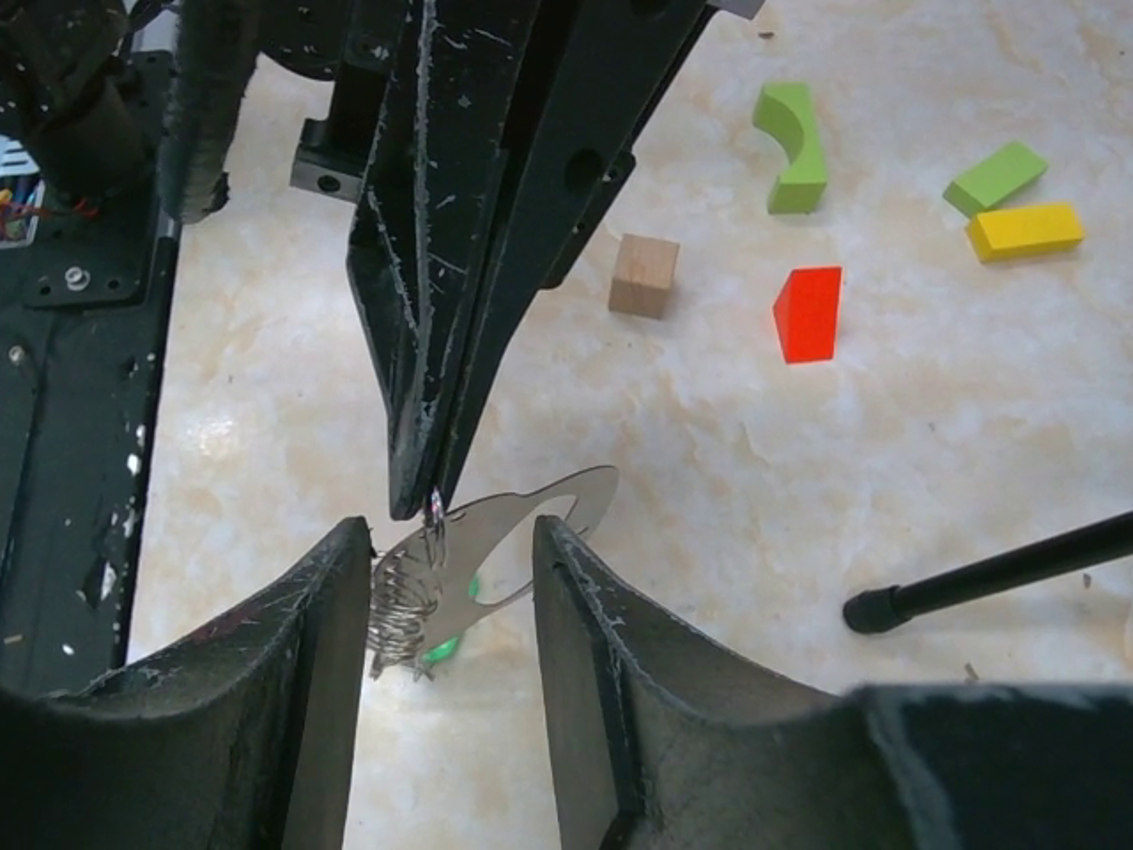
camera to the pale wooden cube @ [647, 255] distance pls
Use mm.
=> Roughly 395 millimeters.
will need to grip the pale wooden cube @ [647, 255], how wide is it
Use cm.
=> Roughly 2.9 centimeters.
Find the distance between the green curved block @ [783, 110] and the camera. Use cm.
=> Roughly 44.0 centimeters.
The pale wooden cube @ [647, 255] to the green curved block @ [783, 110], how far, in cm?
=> Roughly 13.8 centimeters.
